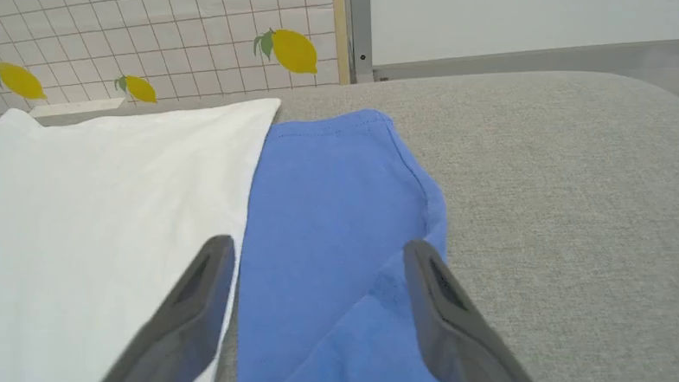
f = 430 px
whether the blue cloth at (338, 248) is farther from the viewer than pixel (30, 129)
Nope.

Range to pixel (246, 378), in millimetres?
Roughly 160 millimetres.

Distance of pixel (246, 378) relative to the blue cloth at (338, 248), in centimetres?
They're about 7.7 centimetres apart.

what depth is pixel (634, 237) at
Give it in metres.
Maybe 0.210 metres.

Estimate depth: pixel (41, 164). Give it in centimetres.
About 29.5 centimetres from the camera.

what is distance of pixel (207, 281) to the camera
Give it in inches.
I'd say 3.4 inches.

